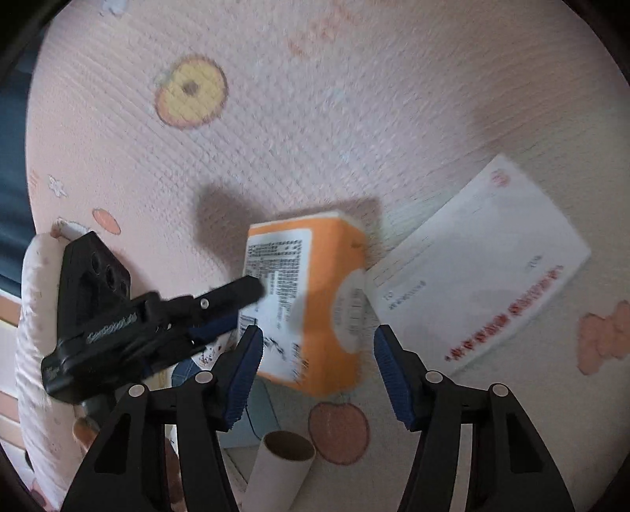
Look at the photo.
> If the white envelope were pushed directly away from the orange-and-white packet at pixel <309, 262>, would it move to the right or left in the image?
right
> With the camera looking straight north, which compass direction, west or east, leads from the white envelope toward the orange-and-white packet at pixel <309, 262>?
west
> Suppose the gripper picks items starting from the bottom of the frame and working up. Which of the orange-and-white packet at pixel <309, 262> or the cardboard tube does it pick second?
the orange-and-white packet
